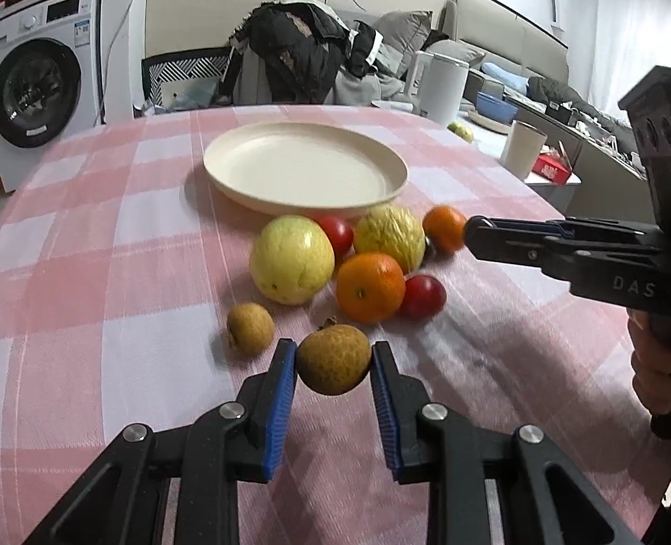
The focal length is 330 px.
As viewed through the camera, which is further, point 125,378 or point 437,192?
point 437,192

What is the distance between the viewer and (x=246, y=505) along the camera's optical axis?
0.132 metres

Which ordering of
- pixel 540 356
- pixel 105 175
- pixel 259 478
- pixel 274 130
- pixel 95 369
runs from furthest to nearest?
1. pixel 274 130
2. pixel 105 175
3. pixel 540 356
4. pixel 95 369
5. pixel 259 478

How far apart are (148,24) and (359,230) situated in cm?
228.4

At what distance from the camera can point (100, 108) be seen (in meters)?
1.384

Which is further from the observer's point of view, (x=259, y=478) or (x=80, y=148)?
(x=80, y=148)

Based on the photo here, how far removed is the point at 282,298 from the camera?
0.217 meters

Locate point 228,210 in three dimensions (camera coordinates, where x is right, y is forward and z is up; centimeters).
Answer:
(-10.9, 31.4, 6.3)

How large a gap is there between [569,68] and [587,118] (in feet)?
9.044

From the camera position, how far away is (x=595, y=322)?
26.4 cm

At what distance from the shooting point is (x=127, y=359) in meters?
0.179

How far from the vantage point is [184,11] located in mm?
1420

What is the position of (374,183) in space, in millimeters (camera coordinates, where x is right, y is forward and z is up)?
(48, 386, 109)

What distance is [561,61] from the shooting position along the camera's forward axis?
255.7 centimetres

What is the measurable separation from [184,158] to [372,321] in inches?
13.42

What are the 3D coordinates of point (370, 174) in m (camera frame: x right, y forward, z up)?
(0.045, 0.401, 0.125)

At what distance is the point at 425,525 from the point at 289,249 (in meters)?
0.188

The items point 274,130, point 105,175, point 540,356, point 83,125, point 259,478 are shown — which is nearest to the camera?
point 259,478

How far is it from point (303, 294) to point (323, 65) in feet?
4.765

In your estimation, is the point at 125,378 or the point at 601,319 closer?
the point at 125,378

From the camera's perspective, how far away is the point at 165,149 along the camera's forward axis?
40.7 centimetres

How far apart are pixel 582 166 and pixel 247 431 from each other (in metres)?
1.656

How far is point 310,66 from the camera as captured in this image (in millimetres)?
1258
